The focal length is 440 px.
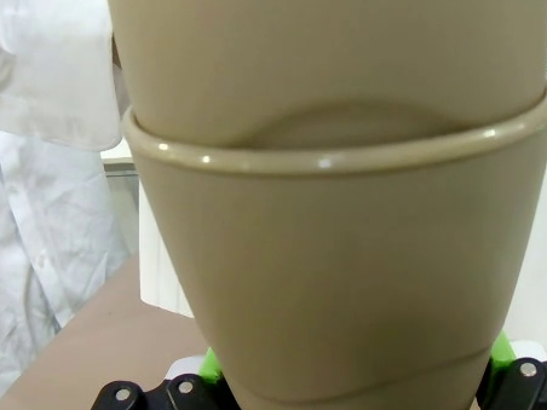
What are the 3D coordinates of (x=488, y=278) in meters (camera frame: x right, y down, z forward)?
(0.038, 0.014, 0.071)

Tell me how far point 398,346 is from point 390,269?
1.9 centimetres

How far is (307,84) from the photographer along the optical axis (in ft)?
0.17

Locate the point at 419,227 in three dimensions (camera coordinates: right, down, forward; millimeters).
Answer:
(21, 3, 60)

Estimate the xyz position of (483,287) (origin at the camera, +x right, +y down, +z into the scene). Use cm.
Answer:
(3.7, 1.5, 7.1)

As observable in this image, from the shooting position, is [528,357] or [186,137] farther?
[528,357]

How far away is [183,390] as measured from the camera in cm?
9.9

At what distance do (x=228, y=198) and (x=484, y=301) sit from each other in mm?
51

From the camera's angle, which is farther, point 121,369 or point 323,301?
point 121,369

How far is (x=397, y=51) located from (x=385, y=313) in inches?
1.63

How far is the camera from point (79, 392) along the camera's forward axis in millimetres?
363

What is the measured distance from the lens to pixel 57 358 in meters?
0.41

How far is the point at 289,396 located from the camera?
8.5 cm

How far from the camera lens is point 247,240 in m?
0.07

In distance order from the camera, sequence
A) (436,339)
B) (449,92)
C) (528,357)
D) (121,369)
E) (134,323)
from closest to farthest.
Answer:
(449,92)
(436,339)
(528,357)
(121,369)
(134,323)

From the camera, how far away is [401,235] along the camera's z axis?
61mm

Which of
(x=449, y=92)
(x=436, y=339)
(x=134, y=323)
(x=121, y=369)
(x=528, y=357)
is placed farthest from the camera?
(x=134, y=323)

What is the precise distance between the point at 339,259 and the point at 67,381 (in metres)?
0.42

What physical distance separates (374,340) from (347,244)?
0.071 ft

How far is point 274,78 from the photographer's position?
0.05 m

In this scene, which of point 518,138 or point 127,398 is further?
point 127,398

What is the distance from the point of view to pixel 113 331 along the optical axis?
17.56 inches

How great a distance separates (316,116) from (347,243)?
0.74 inches
